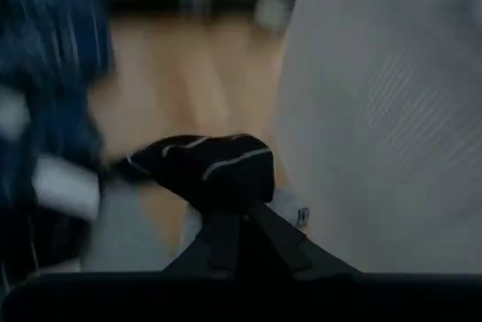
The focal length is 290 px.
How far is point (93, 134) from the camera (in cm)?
27.6
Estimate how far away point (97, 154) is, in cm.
26.7
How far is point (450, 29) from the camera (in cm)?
11.5
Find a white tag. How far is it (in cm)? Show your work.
Location: (65, 183)
Endpoints: (59, 211), (75, 166)
Size in pixels = sqrt((75 - 59)**2 + (211 - 166)**2) = 48 px
Real size ~ 3.8 cm
Depth = focal length * real size / size in pixels = 290 * 3.8 / 48 = 23.0 cm
